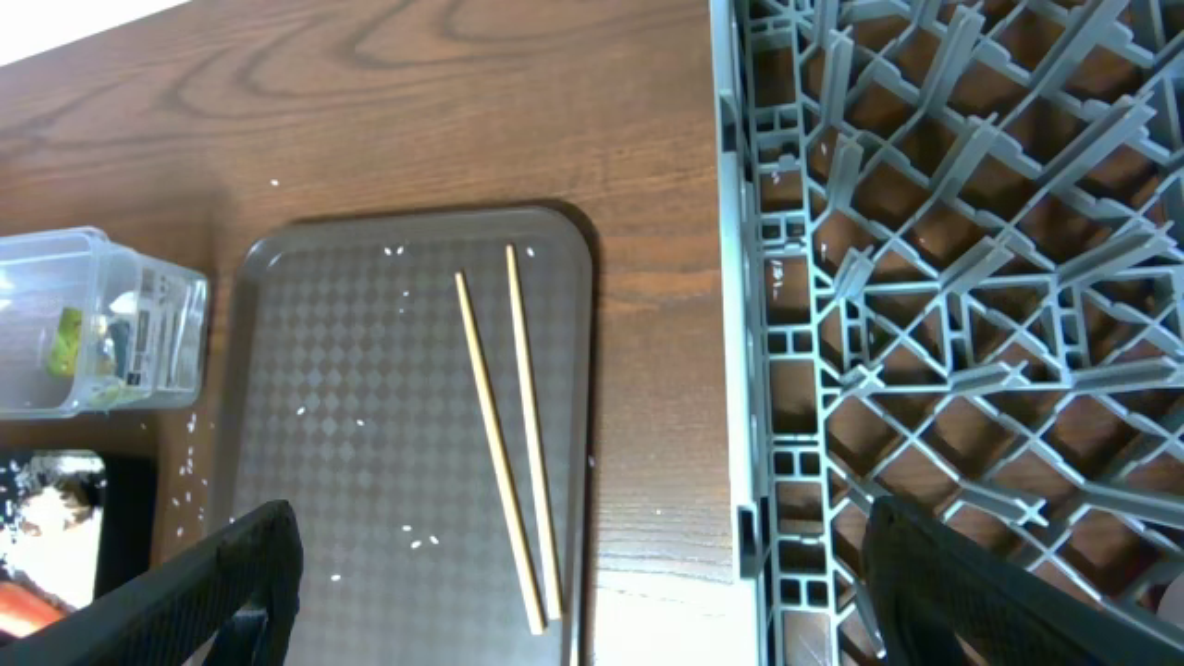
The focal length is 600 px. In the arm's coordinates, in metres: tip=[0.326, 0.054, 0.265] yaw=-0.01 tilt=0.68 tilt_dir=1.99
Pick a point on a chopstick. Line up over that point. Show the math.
Chopstick: at (504, 472)
Spot straight below the gripper: (736, 473)
Offset right in the image: about -0.146 m
Offset up in the image: about -0.003 m
Image right, in the arm's axes = (cos(yaw), sin(yaw)) = (cos(-0.01), sin(-0.01)) = (1.000, -0.010)
Image up, in the arm's axes = (-sin(yaw), cos(yaw)) = (0.010, 1.000)
Move = offset right * image right + offset up * image up = -0.146 * (1.000, -0.010) + (-0.003) * (0.010, 1.000) = (-0.146, -0.002) m
Target = tip + move = (0.326, 0.054) + (-0.146, -0.002) = (0.180, 0.052) m
Distance to move = sqrt((-0.146)^2 + (-0.002)^2) = 0.146 m
Already lined up (within 0.02 m)? 0.146 >= 0.02, so no
